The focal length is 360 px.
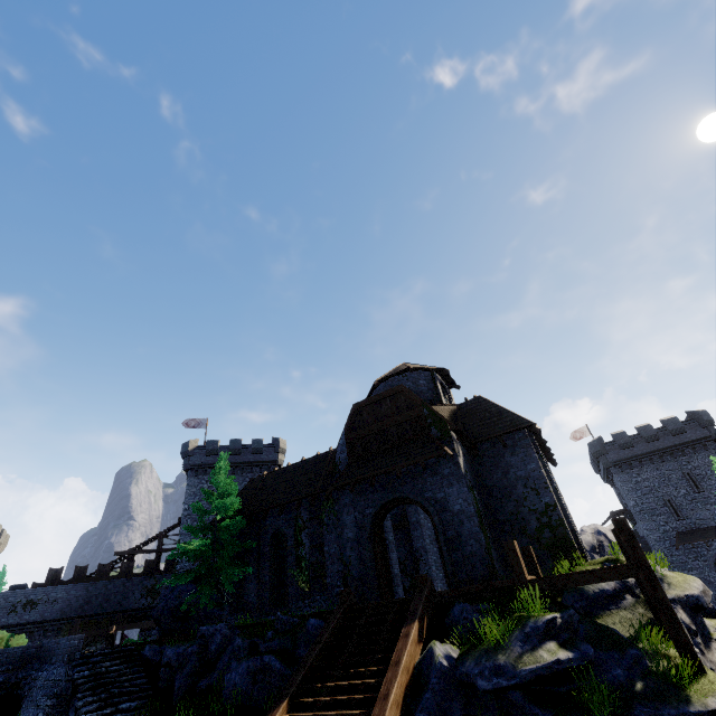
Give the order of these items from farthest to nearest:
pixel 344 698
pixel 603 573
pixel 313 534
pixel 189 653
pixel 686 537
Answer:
pixel 686 537 → pixel 313 534 → pixel 189 653 → pixel 603 573 → pixel 344 698

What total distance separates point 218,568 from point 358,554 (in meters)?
9.98

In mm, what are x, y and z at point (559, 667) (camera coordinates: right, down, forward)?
(4347, 6659, 7707)

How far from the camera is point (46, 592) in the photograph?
3259 cm

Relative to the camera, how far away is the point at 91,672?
13.1 metres

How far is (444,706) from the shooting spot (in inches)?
311

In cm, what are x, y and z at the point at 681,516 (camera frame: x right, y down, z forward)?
(3277, 1602, 3622)

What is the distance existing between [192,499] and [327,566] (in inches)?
1017

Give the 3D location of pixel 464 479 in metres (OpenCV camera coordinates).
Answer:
(4.41, 5.01, 14.77)

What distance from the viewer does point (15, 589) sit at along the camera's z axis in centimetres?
3506

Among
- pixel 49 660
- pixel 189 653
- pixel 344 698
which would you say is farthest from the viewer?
pixel 49 660

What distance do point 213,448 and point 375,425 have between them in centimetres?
3012

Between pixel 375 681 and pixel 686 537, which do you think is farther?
pixel 686 537

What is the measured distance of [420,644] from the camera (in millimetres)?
9562

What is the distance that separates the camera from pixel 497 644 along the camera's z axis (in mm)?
8273

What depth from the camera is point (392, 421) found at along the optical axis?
17.8 meters

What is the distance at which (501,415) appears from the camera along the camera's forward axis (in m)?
18.3

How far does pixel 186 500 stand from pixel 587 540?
36870 mm

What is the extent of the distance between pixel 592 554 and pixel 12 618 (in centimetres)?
4560

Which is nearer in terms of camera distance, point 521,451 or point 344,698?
point 344,698

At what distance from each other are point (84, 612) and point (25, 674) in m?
24.3

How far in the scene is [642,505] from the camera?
1505 inches

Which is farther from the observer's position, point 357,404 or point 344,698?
point 357,404
